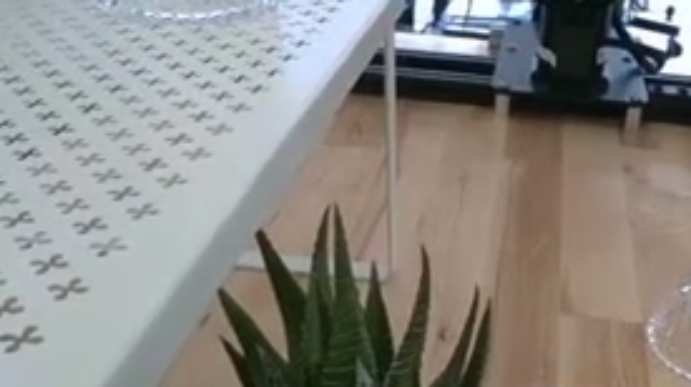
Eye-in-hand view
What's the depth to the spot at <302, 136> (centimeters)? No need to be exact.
26 centimeters
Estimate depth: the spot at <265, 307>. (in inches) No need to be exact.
19 inches
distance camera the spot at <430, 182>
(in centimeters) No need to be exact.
62 centimeters
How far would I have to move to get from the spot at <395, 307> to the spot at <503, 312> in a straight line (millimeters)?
62 millimeters
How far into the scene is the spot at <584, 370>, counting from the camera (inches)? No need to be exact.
16 inches
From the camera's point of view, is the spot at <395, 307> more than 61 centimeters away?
nope
